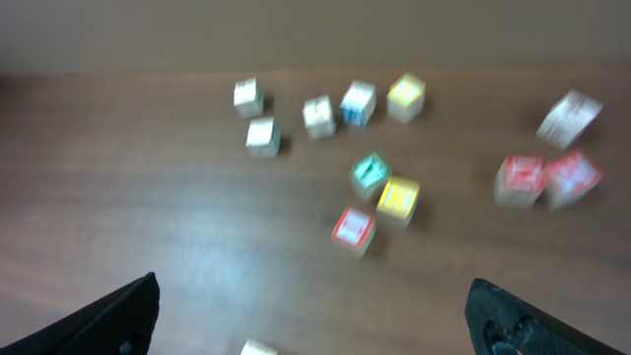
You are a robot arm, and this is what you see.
Distance of the cream cube located at <318, 108> from the gripper fingertips (inches)? Number only. 12.0
Distance of the red-faced cube located at <573, 176> from the gripper fingertips (inches)? Number only. 11.5
